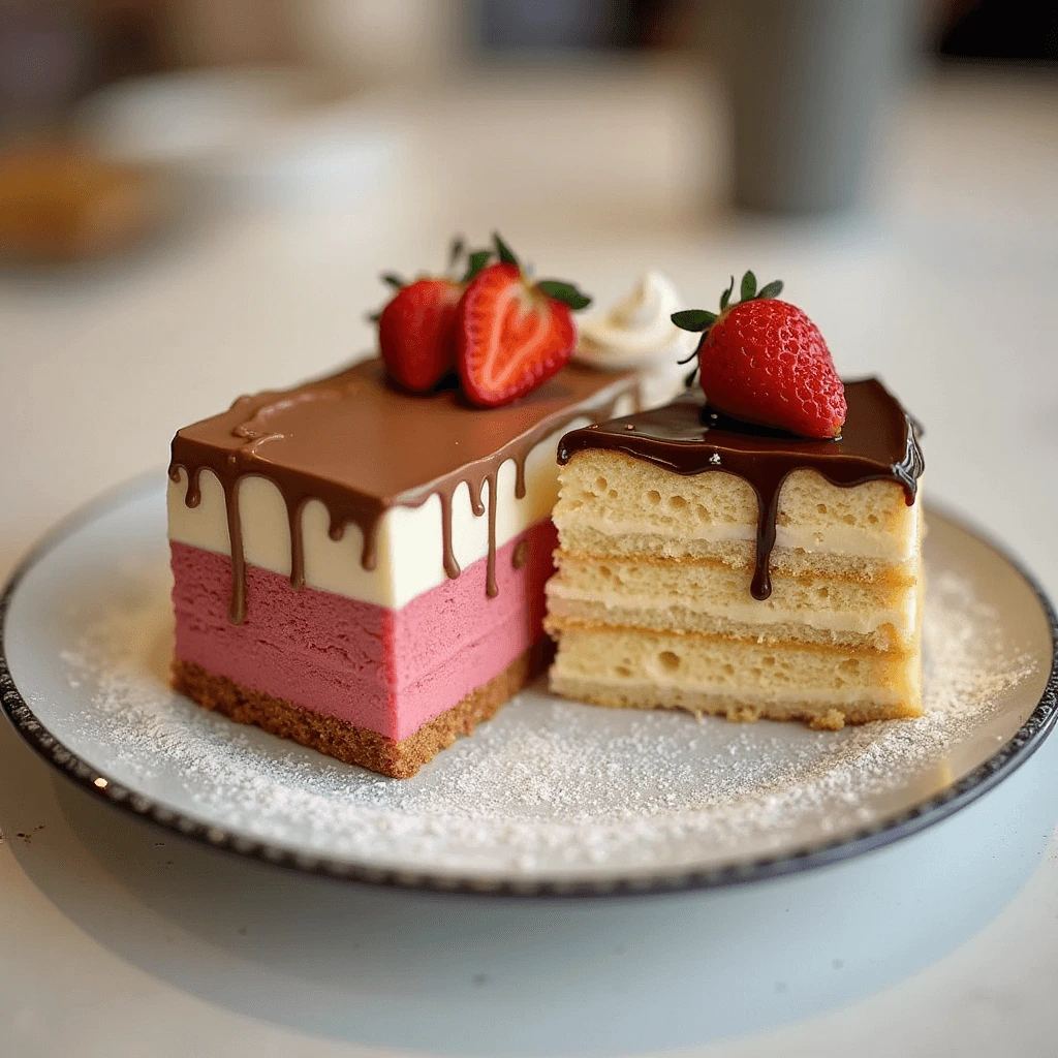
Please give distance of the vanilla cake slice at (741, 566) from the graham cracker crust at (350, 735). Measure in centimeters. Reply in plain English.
The 3D distance between the vanilla cake slice at (741, 566) and the graham cracker crust at (350, 735) comes to 8.7 cm.
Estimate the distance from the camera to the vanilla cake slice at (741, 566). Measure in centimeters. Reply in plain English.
The distance from the camera to the vanilla cake slice at (741, 566) is 39.4 cm.
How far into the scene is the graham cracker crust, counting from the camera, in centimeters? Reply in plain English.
The estimated depth of the graham cracker crust from the camera is 38.3 cm.
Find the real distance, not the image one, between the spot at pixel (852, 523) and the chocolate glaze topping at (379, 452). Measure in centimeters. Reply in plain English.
From the spot at pixel (852, 523) to the chocolate glaze topping at (379, 452) it is 9.5 cm.
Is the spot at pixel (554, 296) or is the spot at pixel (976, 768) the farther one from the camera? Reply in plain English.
Between the spot at pixel (554, 296) and the spot at pixel (976, 768), the greater distance from the camera belongs to the spot at pixel (554, 296).
